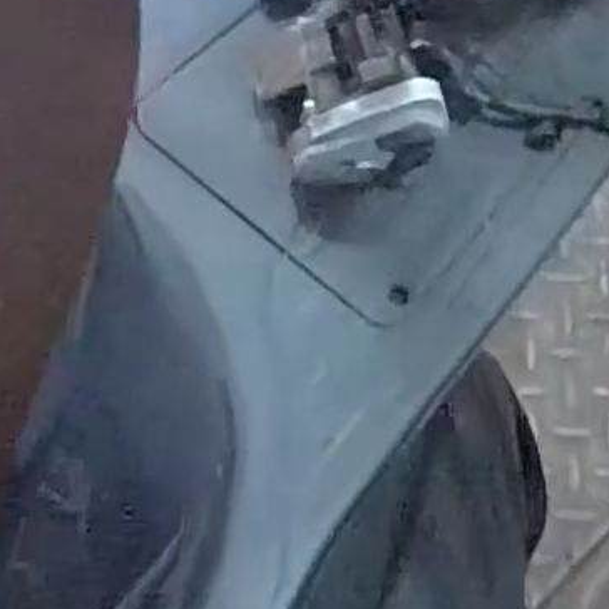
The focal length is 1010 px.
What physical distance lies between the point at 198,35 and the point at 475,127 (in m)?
0.16

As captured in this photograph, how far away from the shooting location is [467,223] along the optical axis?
52.3 centimetres

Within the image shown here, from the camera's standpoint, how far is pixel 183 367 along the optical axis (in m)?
0.45

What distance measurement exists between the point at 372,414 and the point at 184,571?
0.12 meters

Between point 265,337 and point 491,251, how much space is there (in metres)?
0.13

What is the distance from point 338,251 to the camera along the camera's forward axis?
0.51 metres

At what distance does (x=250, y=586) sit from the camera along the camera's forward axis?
0.43m

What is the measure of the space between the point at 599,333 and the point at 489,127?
330mm

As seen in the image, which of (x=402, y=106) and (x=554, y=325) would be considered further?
(x=554, y=325)

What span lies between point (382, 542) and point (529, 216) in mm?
183

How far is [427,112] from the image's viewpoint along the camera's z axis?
48.2 cm

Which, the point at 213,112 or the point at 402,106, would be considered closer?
the point at 402,106

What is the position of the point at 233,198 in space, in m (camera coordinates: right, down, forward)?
(-0.036, -0.054, 0.502)

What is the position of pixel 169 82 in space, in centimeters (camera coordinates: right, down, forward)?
(-7.2, -11.9, 52.9)

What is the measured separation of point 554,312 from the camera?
822 mm

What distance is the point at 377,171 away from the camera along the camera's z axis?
1.649ft

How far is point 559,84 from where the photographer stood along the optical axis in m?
0.57

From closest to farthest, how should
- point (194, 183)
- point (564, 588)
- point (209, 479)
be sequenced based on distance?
point (209, 479), point (194, 183), point (564, 588)

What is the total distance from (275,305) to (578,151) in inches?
7.55

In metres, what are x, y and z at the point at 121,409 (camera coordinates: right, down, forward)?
(-0.074, 0.041, 0.415)

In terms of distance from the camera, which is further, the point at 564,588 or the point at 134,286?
the point at 564,588

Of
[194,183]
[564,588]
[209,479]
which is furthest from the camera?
[564,588]

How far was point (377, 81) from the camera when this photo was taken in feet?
1.52
